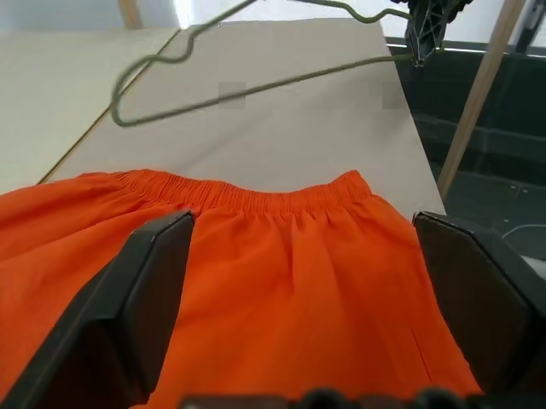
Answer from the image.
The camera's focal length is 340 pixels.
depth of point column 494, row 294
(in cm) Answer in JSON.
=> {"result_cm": 6.8}
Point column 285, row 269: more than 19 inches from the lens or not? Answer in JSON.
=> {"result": false}
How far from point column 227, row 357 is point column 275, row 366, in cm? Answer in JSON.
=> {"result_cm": 3.1}
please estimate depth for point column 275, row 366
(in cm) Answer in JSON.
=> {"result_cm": 17.0}
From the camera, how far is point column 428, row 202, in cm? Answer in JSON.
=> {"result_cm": 28.0}
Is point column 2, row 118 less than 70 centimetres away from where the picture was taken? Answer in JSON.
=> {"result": true}
